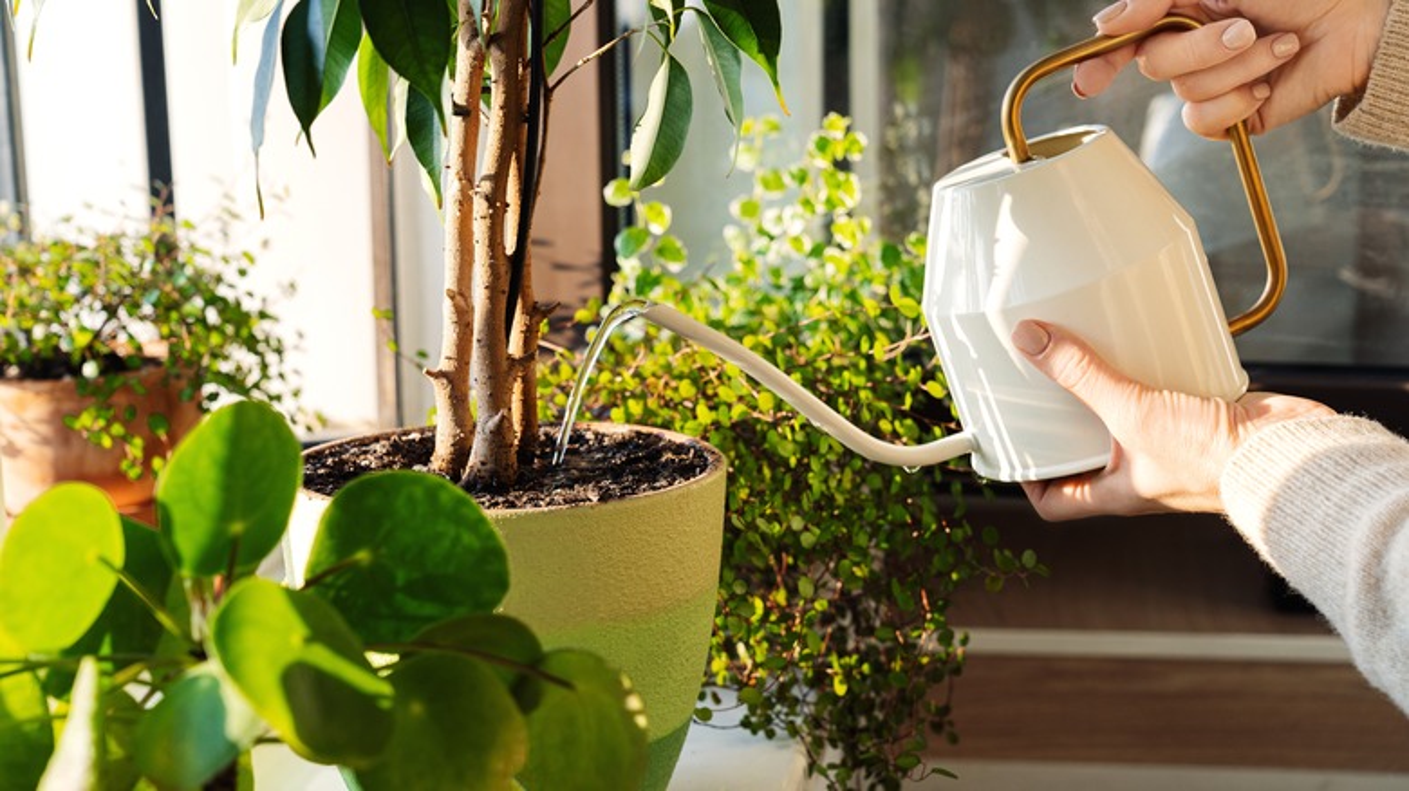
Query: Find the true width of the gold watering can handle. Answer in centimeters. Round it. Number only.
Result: 11
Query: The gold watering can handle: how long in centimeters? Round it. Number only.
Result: 15
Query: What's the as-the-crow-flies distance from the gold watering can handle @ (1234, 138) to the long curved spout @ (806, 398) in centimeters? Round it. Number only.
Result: 26
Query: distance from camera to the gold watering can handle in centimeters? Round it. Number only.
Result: 101
